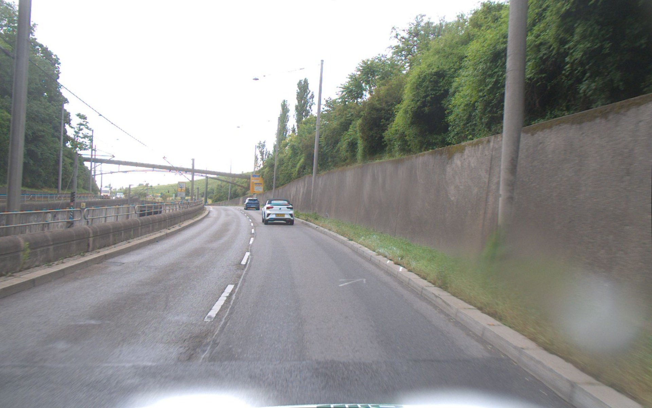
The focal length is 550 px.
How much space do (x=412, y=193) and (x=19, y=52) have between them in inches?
431

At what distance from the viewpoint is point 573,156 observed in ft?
25.4

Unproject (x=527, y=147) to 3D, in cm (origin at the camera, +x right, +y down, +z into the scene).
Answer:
(333, -86, 930)

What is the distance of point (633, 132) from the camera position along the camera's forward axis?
6.44 meters

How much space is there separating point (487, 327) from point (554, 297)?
1.15 metres

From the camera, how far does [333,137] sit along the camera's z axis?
41.2 metres

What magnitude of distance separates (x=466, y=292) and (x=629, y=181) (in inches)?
103

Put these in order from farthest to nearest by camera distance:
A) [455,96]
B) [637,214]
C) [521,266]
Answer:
1. [455,96]
2. [521,266]
3. [637,214]

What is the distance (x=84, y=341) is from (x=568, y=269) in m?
6.12

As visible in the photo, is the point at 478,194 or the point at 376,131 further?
the point at 376,131

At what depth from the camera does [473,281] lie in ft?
27.6

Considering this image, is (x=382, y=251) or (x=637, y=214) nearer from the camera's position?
(x=637, y=214)

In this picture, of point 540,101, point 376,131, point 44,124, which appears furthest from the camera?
point 44,124

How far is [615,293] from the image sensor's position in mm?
6337

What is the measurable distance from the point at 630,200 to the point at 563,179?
64.5 inches

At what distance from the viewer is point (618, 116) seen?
676cm

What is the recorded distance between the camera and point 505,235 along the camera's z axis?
9745mm

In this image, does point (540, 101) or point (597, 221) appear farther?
point (540, 101)

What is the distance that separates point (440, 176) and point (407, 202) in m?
3.24

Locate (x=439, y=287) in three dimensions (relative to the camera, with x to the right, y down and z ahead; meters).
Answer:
(1.75, 1.34, 8.84)

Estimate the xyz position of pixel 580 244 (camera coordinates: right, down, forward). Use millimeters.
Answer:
(3288, 557, 7231)

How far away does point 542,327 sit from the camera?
5507mm

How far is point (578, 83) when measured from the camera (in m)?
10.7
